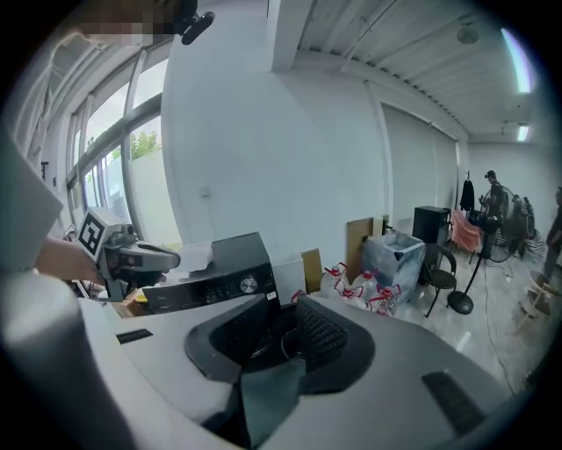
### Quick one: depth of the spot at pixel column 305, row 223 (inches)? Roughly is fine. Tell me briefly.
The depth is 51 in.

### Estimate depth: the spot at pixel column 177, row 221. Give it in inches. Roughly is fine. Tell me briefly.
Maybe 44 in.

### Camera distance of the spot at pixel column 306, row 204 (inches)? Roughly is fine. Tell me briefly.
49 in.

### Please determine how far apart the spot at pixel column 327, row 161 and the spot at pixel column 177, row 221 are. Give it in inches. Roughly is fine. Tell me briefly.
I'd say 63 in.

